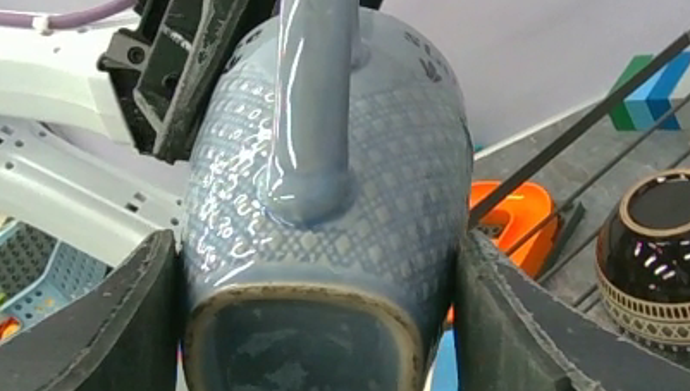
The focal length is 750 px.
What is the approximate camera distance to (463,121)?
168 mm

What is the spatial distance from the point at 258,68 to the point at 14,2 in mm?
667

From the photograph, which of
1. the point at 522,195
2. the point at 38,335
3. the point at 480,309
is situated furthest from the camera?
the point at 522,195

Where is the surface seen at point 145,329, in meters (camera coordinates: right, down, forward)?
(-0.029, 0.019, 0.107)

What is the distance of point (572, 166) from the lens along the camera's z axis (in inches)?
24.64

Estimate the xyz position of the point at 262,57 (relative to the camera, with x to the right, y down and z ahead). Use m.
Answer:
(-0.018, -0.030, 0.161)

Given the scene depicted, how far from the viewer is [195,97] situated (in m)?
0.175

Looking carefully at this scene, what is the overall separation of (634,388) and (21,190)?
1.527 ft

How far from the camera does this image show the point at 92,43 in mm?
383

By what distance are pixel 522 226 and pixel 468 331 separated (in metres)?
0.440

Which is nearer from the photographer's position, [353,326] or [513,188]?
[353,326]

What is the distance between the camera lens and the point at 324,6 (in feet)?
0.442

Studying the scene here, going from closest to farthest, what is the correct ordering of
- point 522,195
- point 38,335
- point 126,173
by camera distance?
1. point 38,335
2. point 126,173
3. point 522,195

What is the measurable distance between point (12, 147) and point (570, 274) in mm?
387

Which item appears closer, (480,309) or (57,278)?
(480,309)

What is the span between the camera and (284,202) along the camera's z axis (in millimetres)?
125

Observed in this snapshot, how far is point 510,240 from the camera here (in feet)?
1.798

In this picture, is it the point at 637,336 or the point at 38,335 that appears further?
the point at 637,336

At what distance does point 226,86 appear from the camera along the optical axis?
0.537 ft

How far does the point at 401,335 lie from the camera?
124mm

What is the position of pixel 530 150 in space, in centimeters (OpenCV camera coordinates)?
(16.7, -4.1, 67.2)

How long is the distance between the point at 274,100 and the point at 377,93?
21 millimetres

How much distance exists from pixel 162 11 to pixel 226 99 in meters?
0.107
